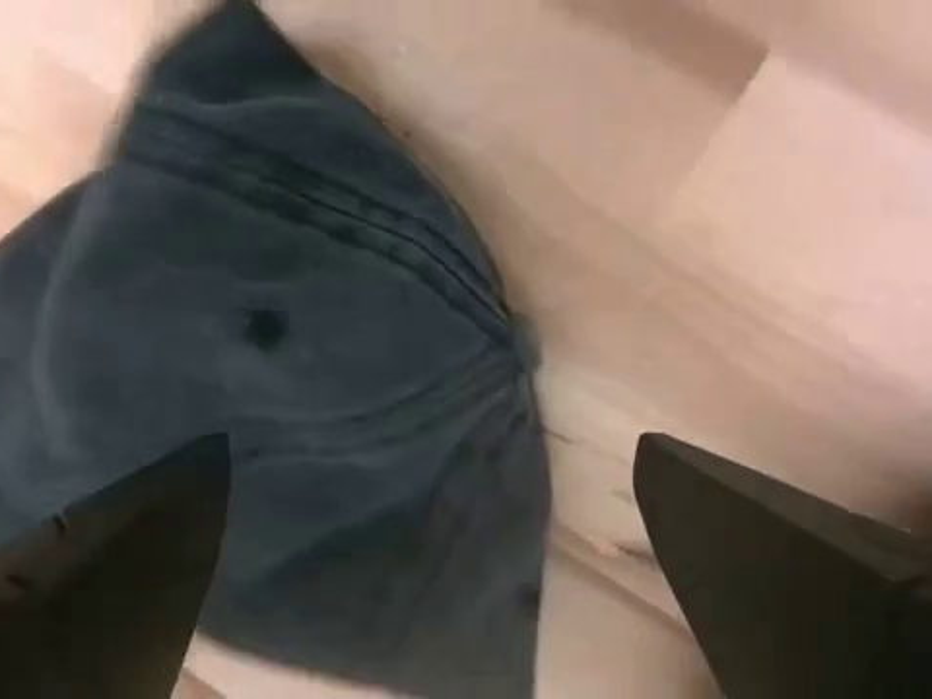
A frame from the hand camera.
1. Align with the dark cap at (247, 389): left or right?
left
